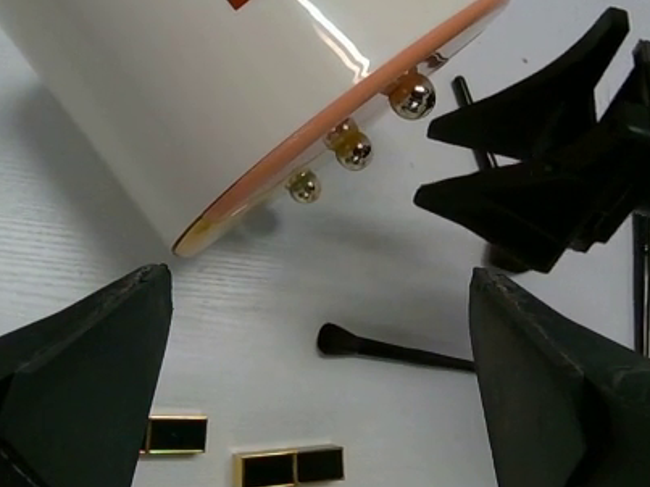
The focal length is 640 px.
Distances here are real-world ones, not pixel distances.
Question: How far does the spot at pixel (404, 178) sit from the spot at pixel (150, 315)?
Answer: 16.7in

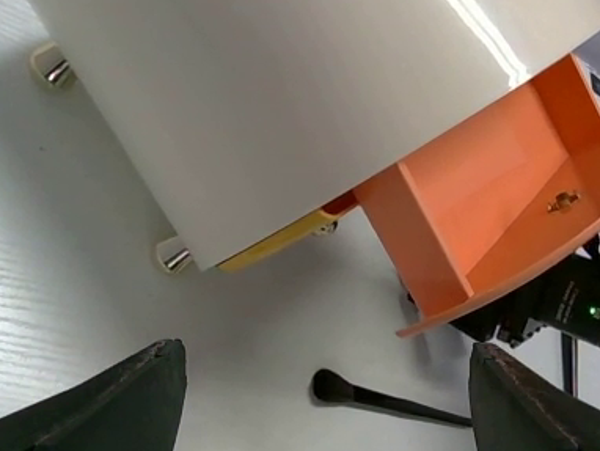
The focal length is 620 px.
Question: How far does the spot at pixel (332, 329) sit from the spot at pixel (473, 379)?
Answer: 12.4in

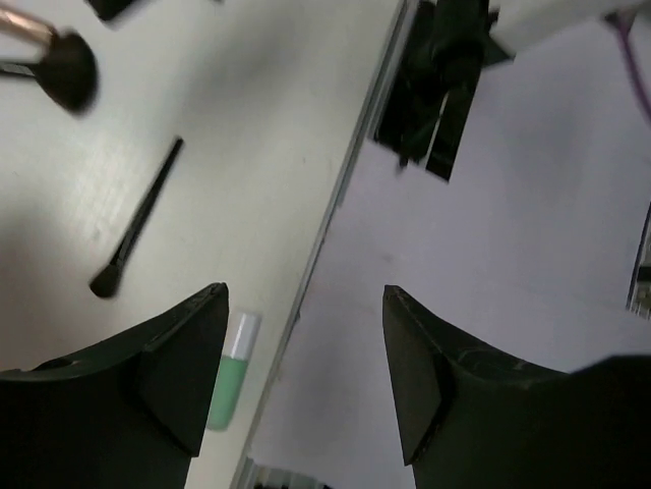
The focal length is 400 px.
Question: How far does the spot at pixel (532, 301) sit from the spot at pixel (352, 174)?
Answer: 12.4in

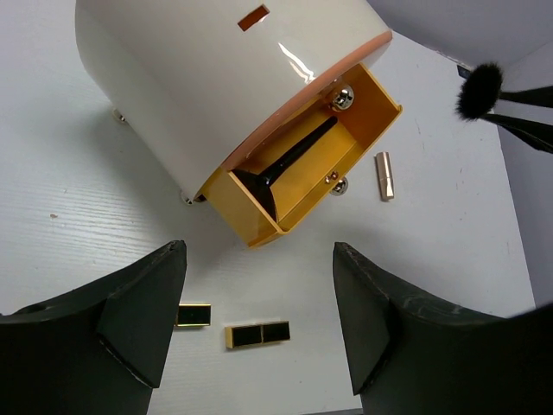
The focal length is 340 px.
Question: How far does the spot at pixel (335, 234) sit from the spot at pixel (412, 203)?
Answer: 7.3in

